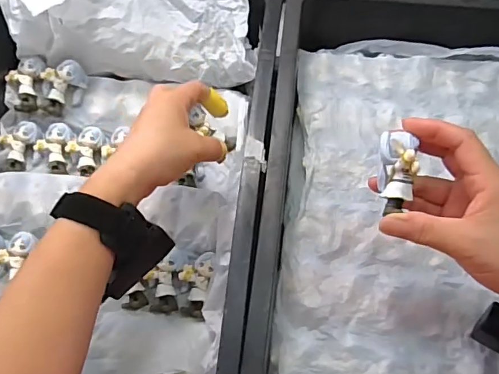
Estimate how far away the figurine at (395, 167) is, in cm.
31.7
